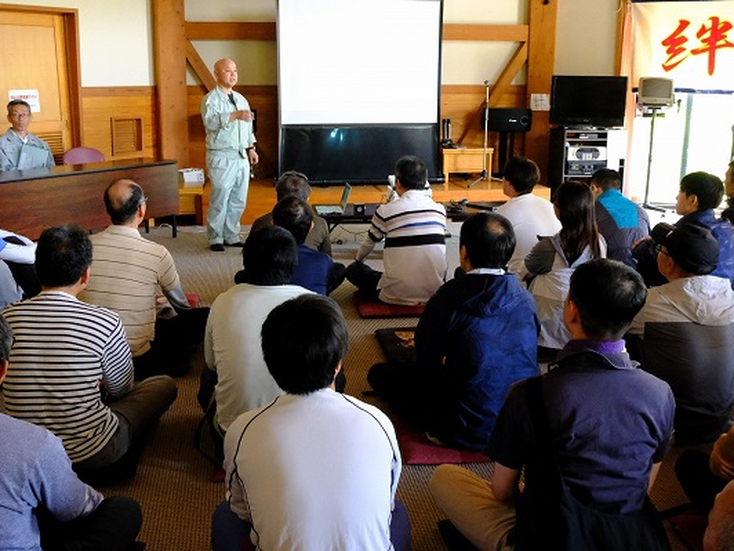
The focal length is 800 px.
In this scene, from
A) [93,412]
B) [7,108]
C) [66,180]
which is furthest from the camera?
[7,108]

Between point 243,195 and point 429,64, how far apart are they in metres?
2.58

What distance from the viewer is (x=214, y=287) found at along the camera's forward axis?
532 centimetres

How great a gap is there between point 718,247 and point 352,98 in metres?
5.43

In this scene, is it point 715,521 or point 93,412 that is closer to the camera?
point 715,521

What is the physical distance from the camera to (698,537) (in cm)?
253

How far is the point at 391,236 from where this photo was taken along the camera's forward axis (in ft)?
15.2

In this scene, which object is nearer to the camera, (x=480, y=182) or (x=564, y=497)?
(x=564, y=497)

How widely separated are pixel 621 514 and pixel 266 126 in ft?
22.3

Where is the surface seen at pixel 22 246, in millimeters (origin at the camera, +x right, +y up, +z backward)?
(-1714, 144, -3950)

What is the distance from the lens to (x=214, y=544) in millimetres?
2039

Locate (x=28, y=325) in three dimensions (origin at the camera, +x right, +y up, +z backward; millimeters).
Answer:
(-1060, -155, -2484)

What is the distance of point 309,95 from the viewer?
7887 millimetres

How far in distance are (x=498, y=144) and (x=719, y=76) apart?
225 cm

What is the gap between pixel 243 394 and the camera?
8.80ft

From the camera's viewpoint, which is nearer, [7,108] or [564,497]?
[564,497]

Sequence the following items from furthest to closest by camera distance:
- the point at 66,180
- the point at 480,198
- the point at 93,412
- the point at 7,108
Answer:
the point at 480,198 > the point at 7,108 > the point at 66,180 > the point at 93,412

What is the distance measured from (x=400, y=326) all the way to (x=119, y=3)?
15.1 ft

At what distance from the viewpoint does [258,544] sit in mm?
1766

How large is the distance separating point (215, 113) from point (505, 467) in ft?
16.4

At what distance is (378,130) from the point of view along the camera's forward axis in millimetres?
8097

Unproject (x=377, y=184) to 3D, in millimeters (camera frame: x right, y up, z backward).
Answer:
(105, 932, -8175)

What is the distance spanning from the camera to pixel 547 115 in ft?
28.3
